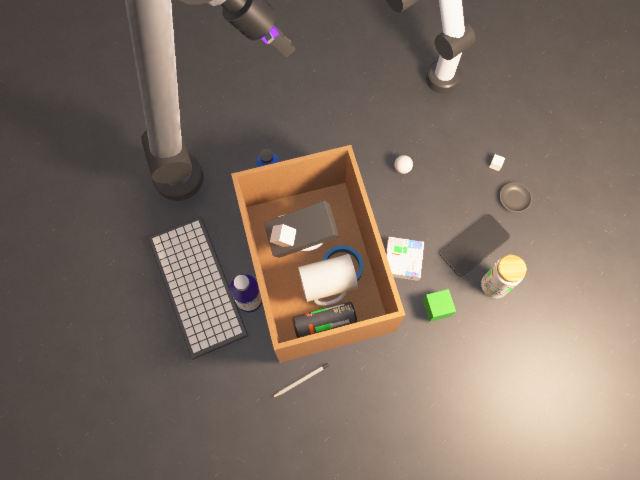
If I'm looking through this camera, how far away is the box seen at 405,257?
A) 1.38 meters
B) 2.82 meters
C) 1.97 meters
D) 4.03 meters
A) 1.38 meters

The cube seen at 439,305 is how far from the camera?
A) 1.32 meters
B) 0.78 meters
A) 1.32 meters

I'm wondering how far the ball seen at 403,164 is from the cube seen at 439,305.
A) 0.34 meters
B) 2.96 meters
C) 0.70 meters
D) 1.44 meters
A) 0.34 meters

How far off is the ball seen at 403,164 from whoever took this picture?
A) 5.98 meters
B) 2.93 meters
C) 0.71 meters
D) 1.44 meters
D) 1.44 meters

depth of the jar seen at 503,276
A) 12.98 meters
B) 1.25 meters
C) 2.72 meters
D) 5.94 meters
B) 1.25 meters

